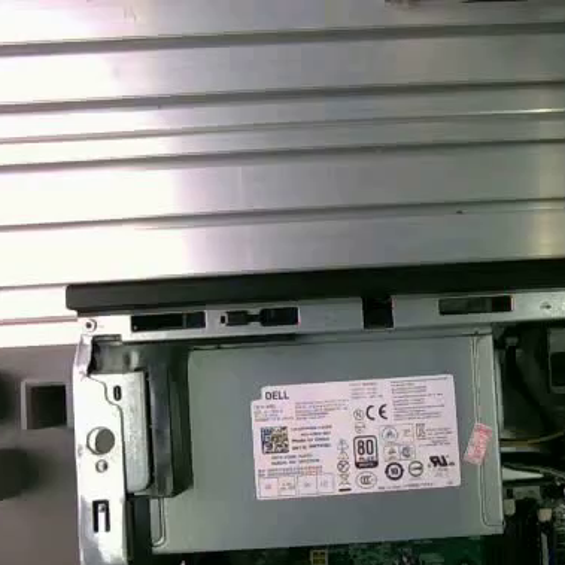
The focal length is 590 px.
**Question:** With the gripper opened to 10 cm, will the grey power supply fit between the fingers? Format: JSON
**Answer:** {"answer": true}

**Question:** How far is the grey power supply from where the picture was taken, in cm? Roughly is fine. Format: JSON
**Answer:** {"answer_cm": 22}

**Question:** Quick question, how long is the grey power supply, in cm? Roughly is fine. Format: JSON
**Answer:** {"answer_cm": 11}

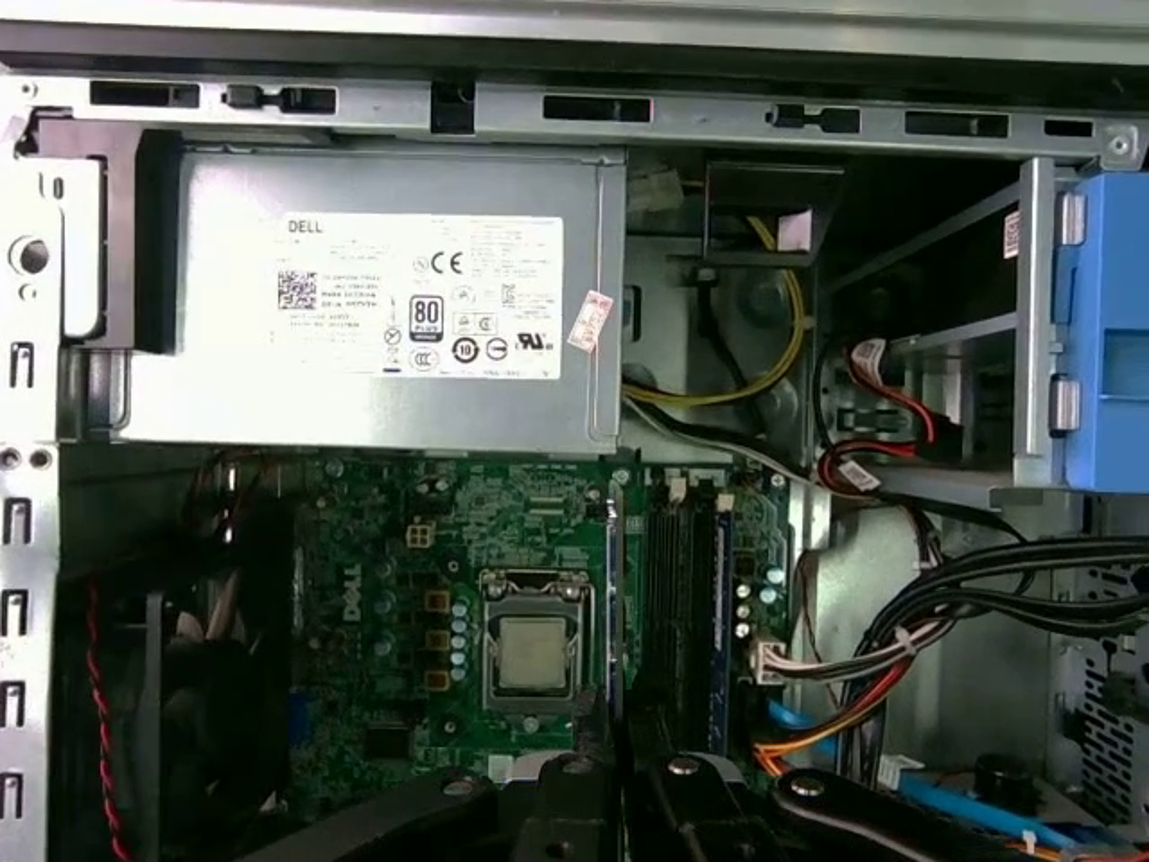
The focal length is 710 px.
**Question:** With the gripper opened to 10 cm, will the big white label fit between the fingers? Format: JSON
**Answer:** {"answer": true}

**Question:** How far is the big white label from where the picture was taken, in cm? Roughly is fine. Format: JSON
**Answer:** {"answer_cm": 19}

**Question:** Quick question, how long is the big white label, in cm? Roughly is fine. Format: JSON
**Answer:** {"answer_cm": 7}

